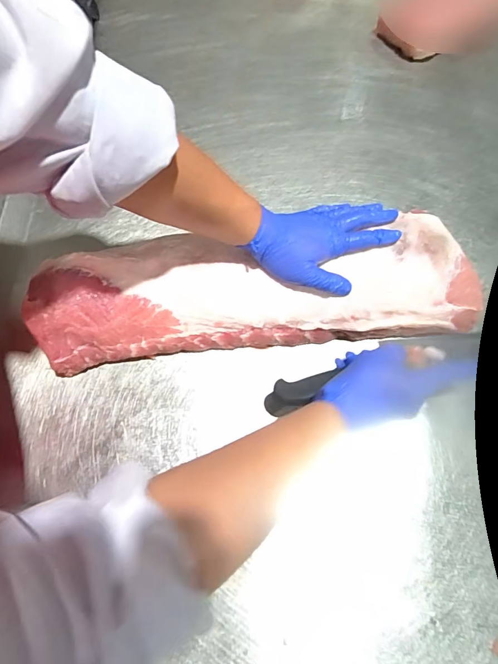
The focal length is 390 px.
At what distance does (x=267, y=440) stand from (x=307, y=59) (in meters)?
0.674

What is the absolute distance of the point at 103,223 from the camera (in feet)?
1.768

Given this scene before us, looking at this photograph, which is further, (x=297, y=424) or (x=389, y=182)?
(x=389, y=182)

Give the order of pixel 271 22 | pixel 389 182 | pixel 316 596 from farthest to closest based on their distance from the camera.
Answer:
1. pixel 271 22
2. pixel 389 182
3. pixel 316 596

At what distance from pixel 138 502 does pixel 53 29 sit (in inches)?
11.76

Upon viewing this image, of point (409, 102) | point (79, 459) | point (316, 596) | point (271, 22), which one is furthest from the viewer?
point (271, 22)

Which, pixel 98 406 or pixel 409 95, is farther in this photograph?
pixel 409 95

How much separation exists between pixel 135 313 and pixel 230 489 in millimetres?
230

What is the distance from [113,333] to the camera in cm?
43.1

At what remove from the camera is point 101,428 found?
0.441 meters

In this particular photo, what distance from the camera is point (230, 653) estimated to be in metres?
0.366

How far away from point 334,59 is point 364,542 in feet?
2.478

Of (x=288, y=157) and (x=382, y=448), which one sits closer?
(x=382, y=448)

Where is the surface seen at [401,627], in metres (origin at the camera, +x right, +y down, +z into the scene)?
(0.145, 0.281, 0.367)

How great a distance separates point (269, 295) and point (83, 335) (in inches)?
8.38

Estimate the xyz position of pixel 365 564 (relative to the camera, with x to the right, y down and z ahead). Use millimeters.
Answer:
(118, 236, 392)

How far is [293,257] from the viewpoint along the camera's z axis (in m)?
0.414

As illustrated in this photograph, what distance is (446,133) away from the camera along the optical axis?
61.3 cm

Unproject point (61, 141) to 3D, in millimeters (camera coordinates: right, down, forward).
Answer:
(-129, -131, 266)

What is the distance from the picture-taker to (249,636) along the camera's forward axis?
370 millimetres

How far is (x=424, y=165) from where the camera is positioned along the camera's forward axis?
0.590 m

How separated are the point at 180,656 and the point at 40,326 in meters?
0.354

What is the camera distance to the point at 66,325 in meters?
0.418
